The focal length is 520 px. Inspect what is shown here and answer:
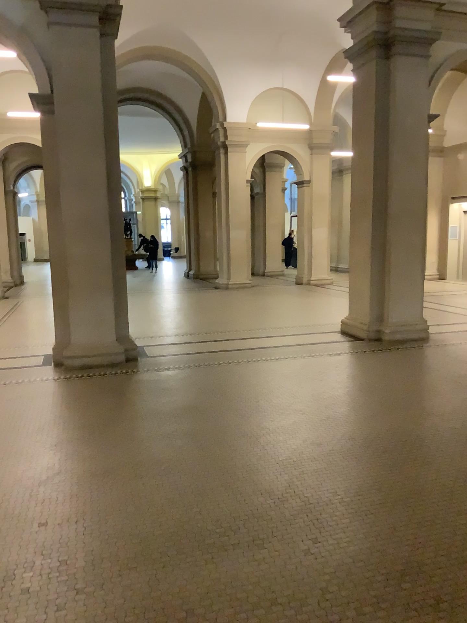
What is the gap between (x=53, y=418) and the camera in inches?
173

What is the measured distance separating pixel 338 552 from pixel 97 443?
2064mm

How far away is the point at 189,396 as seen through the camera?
4.91m

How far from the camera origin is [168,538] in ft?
8.66

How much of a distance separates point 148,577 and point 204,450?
54.8 inches

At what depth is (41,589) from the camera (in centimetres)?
227

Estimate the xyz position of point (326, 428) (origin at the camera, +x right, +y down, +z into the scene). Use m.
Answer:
(0.74, 0.97, 4.07)

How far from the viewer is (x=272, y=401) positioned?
4734mm

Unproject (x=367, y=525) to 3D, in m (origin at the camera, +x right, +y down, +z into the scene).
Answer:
(0.71, 1.16, 2.71)

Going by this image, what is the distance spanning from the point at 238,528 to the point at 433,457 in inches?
60.9

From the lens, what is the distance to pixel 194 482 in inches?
127

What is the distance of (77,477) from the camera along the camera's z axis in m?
3.33

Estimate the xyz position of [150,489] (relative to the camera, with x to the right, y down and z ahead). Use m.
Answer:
(-0.50, 1.13, 3.15)

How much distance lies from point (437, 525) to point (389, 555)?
1.31ft

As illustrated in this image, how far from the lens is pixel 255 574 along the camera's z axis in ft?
7.68

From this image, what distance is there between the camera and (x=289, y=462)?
3.48 m
